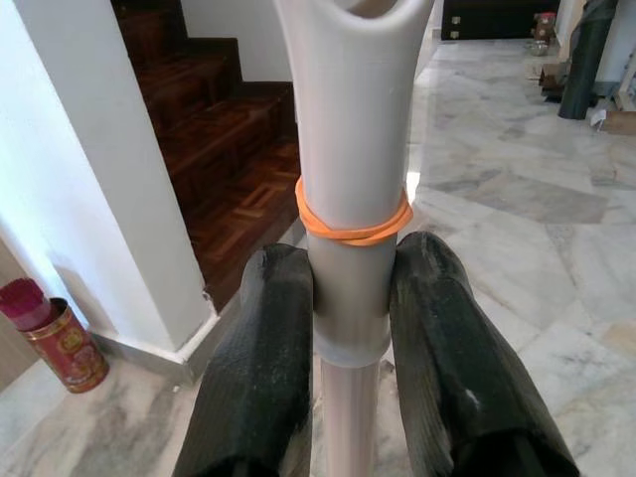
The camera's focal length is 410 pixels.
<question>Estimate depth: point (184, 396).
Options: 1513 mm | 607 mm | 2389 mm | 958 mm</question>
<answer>958 mm</answer>
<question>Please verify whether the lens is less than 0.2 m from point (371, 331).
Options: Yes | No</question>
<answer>Yes</answer>
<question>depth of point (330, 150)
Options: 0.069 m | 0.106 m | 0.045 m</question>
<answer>0.069 m</answer>
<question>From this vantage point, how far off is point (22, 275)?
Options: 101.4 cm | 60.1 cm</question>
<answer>101.4 cm</answer>
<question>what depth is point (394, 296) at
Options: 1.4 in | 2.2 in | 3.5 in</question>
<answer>3.5 in</answer>
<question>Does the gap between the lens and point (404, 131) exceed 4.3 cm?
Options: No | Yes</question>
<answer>Yes</answer>
